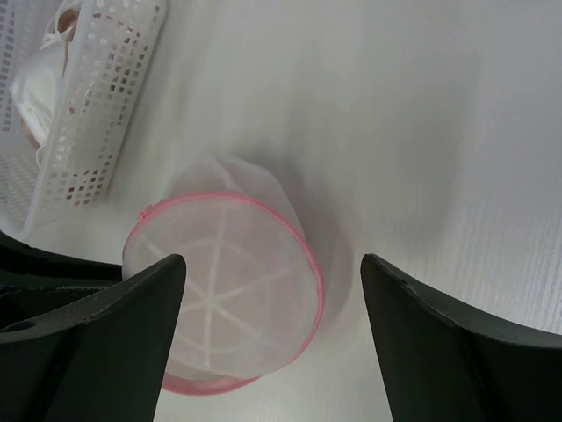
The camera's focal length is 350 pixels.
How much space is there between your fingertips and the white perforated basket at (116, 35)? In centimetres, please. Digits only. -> 32.1
